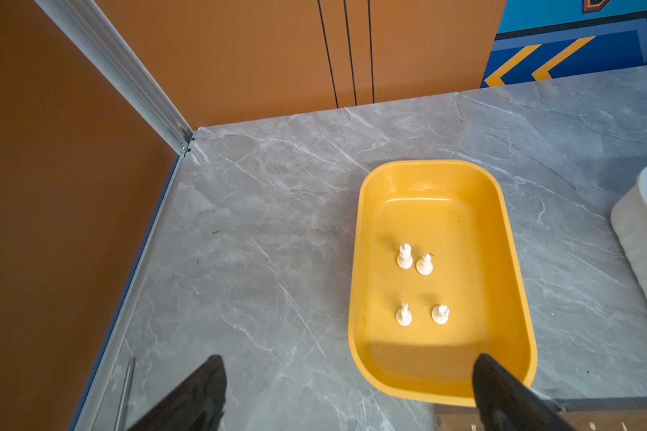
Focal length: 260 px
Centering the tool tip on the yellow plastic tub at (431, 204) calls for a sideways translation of 12 cm right.
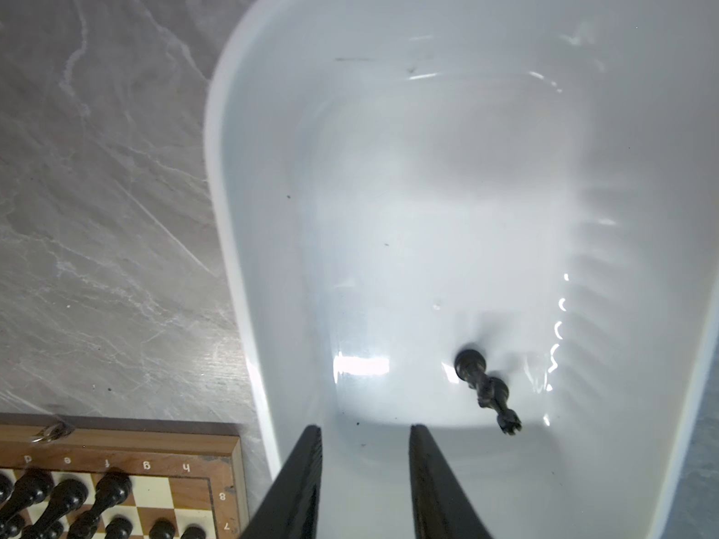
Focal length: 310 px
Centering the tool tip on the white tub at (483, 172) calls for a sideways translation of 6 cm right.
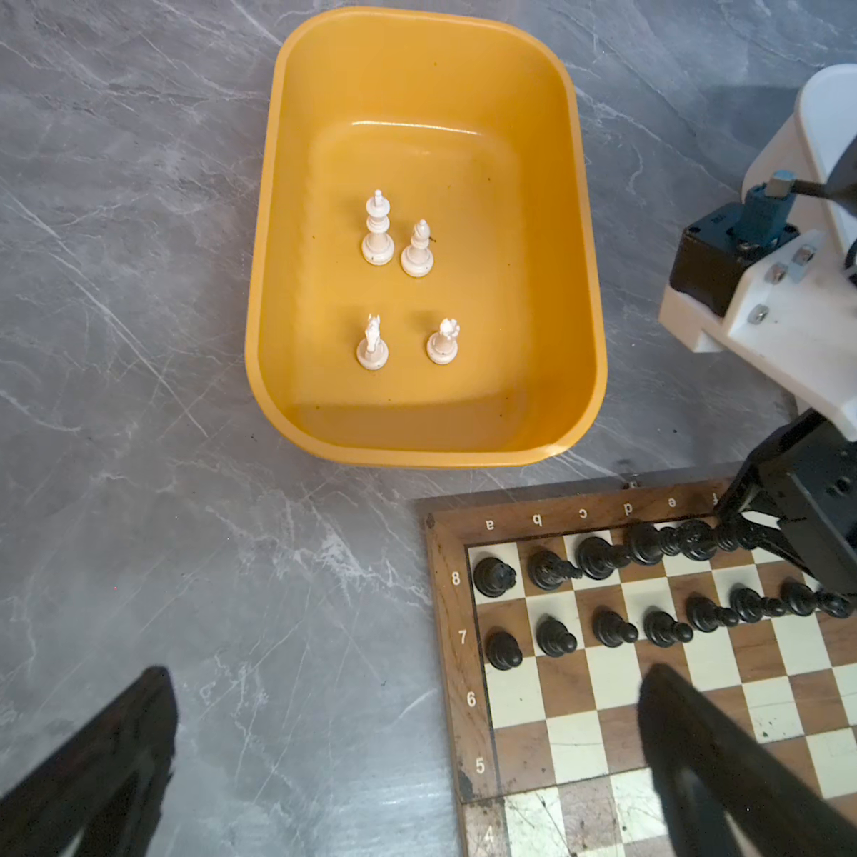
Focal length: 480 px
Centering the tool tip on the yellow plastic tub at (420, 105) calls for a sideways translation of 1 cm right.
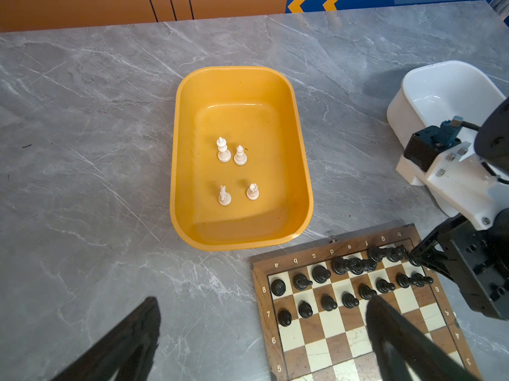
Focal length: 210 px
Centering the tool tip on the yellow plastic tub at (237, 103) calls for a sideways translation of 4 cm left.
